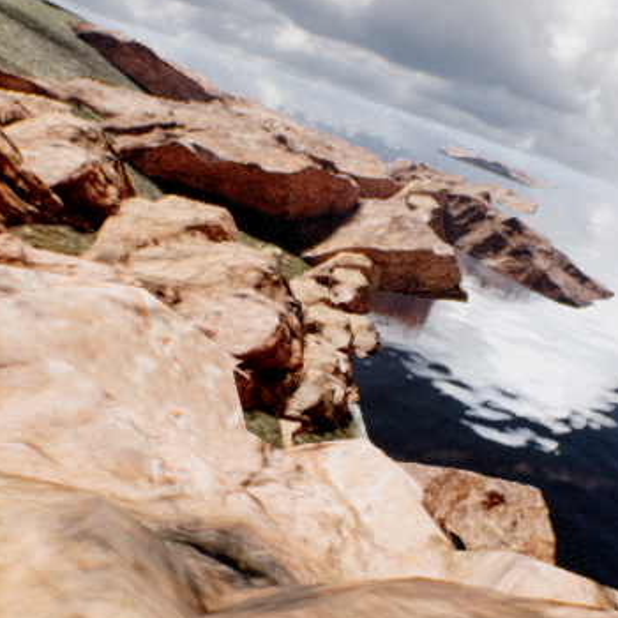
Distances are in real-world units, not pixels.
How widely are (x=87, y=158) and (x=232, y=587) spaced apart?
56.9m

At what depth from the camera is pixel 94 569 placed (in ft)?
15.0

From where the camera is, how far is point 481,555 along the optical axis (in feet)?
36.3

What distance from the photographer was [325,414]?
4529 centimetres

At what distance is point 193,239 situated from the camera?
200 feet

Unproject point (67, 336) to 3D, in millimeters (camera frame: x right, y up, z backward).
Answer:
(-5368, -705, -12917)

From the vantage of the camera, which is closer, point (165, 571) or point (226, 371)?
point (165, 571)

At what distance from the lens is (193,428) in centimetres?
1415

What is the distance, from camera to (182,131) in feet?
264

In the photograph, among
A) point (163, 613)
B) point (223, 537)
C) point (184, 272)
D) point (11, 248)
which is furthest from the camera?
point (184, 272)

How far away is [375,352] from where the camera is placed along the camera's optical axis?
63.4 m

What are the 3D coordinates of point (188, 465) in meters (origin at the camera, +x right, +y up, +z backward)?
(-2.42, -3.20, -11.15)

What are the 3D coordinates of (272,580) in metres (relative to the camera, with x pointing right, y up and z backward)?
(-0.54, -4.10, -8.05)

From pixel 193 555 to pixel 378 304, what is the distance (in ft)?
234

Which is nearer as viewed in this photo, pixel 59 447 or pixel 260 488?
pixel 59 447

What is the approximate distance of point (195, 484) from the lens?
35.1 feet

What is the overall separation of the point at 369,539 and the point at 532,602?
7095mm

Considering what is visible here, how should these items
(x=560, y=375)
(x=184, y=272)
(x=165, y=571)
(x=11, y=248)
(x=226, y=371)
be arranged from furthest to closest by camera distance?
(x=560, y=375)
(x=184, y=272)
(x=11, y=248)
(x=226, y=371)
(x=165, y=571)

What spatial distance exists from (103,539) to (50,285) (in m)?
10.4

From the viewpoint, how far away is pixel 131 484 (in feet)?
31.7

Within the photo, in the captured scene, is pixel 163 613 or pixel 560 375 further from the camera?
pixel 560 375

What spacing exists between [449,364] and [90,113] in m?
59.6

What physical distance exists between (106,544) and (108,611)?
1.08 meters
